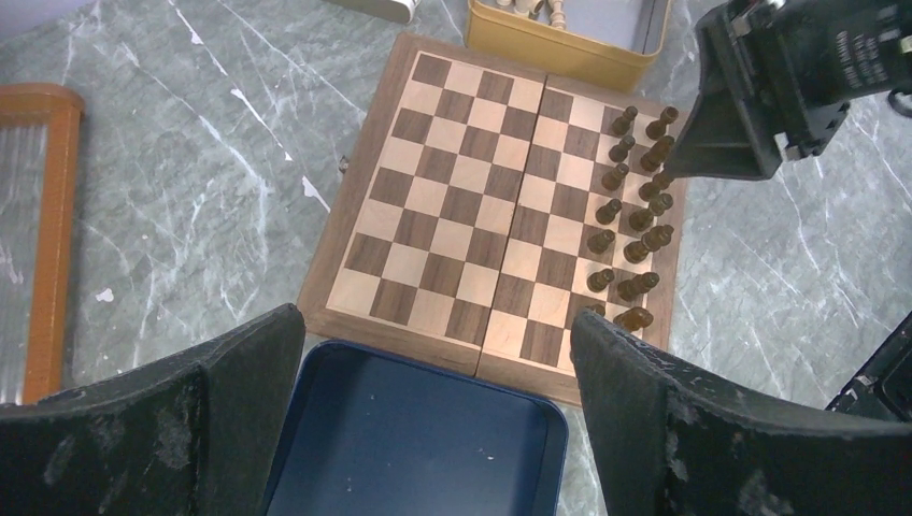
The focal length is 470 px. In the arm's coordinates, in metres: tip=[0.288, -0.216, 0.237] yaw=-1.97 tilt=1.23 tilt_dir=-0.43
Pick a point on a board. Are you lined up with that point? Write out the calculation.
Board: at (470, 196)
Spot straight below the gripper: (421, 380)
Offset right in the image ≈ 0.035 m
Offset up in the image ≈ 0.148 m
Image right, in the arm's axes = (cos(yaw), sin(yaw)) = (cos(-1.97), sin(-1.97)) = (-0.389, -0.921)
Image up, in the arm's axes = (-sin(yaw), cos(yaw)) = (0.921, -0.389)
Move = offset right × image right + offset up × image up = 0.035 × (-0.389, -0.921) + 0.148 × (0.921, -0.389) = (0.123, -0.090) m
Target = tip + move = (0.288, -0.216) + (0.123, -0.090) = (0.411, -0.306) m
Distance to move = √(0.123² + (-0.090)²) = 0.152 m
Lined up (within 0.02 m)? 0.152 ≥ 0.02, so no
